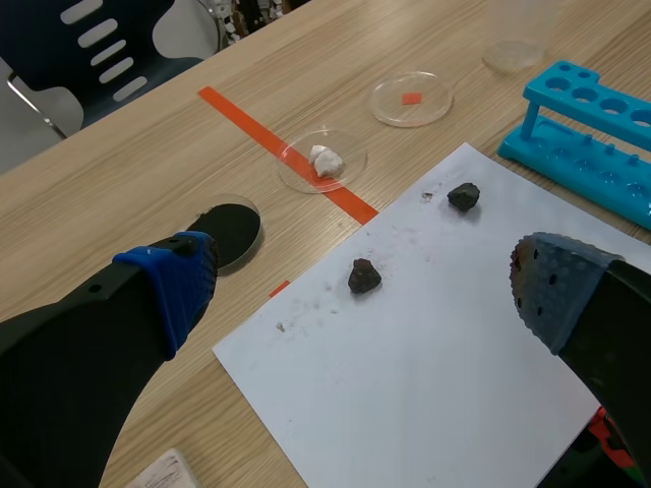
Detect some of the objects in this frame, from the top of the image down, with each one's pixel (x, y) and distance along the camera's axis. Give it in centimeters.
1. clear plastic cup: [520, 33], 42.9 cm
2. black chair: [105, 52], 104.0 cm
3. clear petri dish: [416, 99], 44.5 cm
4. white eraser: [315, 150], 40.6 cm
5. white eraser: [327, 163], 39.3 cm
6. clear petri dish: [293, 172], 41.1 cm
7. blue test tube rack: [618, 181], 32.5 cm
8. dark rock: [464, 197], 33.9 cm
9. clear petri dish: [234, 222], 37.8 cm
10. dark rock: [364, 278], 31.0 cm
11. white paper sheet: [405, 357], 28.5 cm

